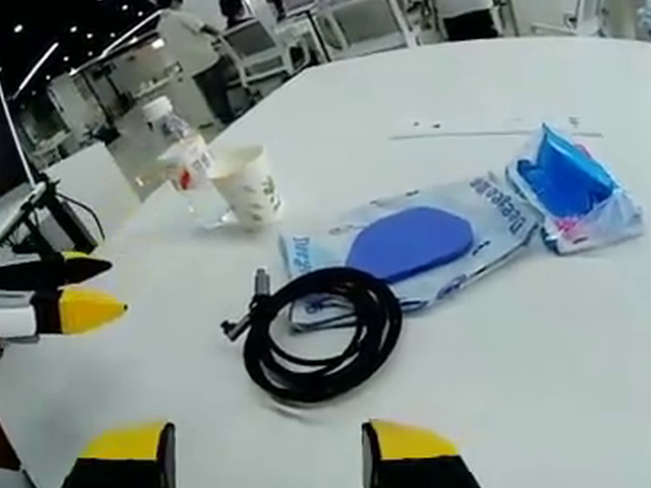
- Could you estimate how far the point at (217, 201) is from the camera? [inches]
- about 17.5 in
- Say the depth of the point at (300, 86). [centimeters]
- about 93.1 cm
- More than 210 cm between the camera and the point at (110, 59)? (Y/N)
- Y
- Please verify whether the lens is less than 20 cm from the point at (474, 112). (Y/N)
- N
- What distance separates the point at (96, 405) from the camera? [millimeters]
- about 273 mm
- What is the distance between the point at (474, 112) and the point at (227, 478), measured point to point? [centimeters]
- about 51.9 cm
